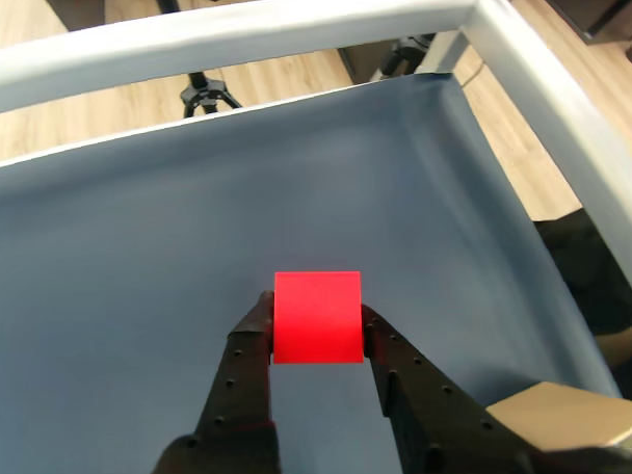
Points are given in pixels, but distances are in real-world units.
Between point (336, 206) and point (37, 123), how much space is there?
4.966 feet

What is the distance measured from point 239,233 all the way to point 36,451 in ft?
0.713

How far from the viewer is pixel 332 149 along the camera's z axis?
0.882ft

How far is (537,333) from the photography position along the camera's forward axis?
23.2cm

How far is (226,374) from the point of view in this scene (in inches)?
3.18

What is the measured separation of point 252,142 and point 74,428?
0.910 feet

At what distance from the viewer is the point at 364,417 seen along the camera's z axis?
0.669 ft

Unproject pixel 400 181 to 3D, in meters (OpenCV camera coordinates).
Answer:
(0.087, -0.057, 0.265)

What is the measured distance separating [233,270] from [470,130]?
29.5 cm

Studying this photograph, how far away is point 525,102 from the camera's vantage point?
21.6 centimetres

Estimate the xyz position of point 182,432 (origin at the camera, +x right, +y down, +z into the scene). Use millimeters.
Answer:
(-100, 146, 189)

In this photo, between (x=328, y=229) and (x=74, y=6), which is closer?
(x=328, y=229)

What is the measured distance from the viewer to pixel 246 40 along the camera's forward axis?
19.8cm

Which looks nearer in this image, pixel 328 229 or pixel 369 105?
pixel 328 229

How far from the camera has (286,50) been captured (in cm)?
21.6

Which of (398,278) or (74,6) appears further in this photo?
(74,6)

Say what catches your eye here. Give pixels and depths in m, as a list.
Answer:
- box (563, 413): 0.175 m
- white metal frame rail (543, 76): 0.201 m
- red cube (316, 317): 0.114 m

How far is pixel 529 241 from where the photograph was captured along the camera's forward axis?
25.7cm
